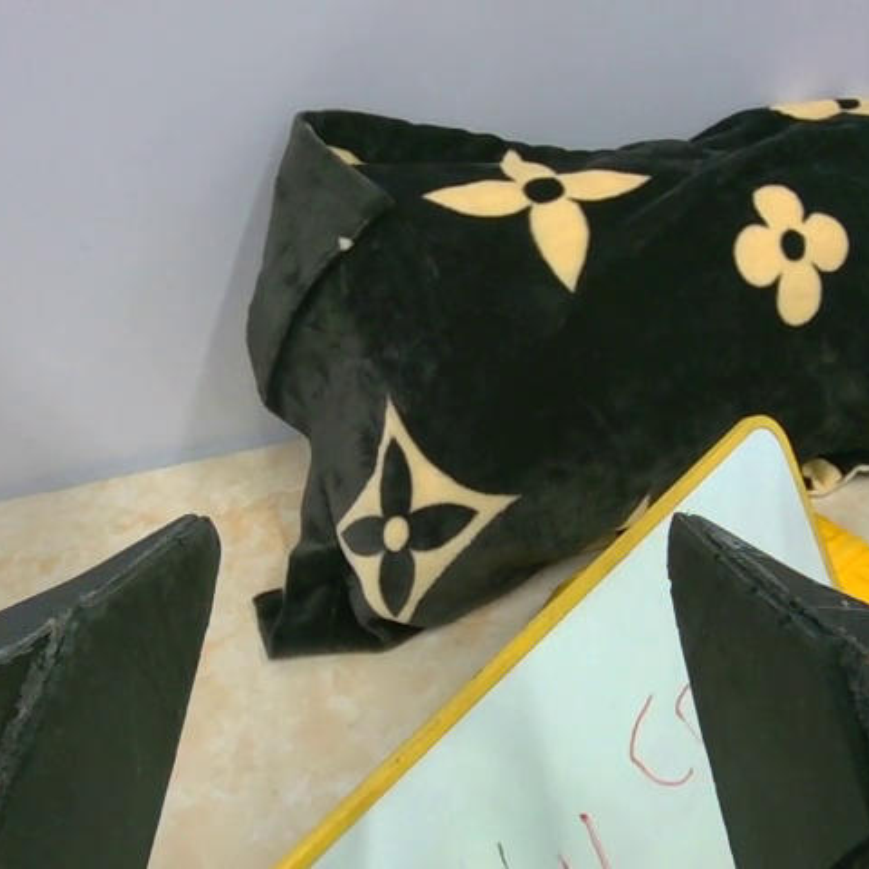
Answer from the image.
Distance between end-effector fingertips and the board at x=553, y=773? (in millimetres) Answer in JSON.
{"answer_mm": 173}
